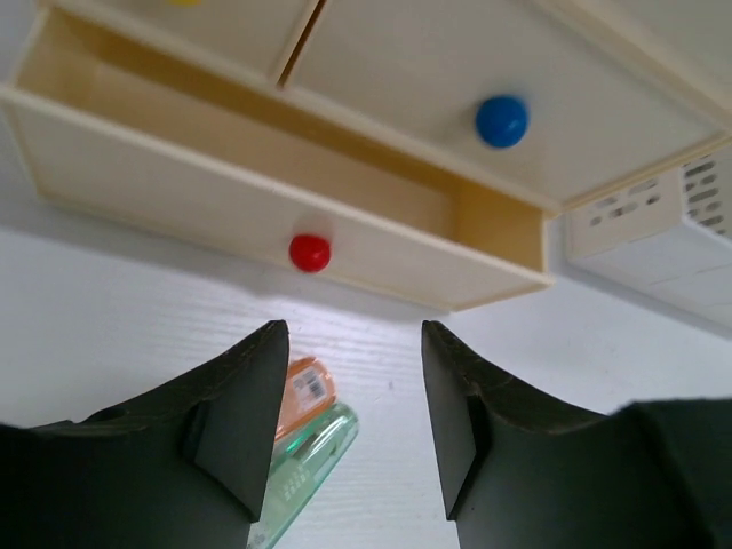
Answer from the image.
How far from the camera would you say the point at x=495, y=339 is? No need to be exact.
Somewhere near 12in.
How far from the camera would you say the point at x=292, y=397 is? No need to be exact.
Somewhere near 8in.
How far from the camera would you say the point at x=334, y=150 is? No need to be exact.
Somewhere near 10in.
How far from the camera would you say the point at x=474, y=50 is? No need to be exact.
Somewhere near 5in.
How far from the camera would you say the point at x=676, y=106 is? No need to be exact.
Somewhere near 6in.
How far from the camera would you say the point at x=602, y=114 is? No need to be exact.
Somewhere near 6in.
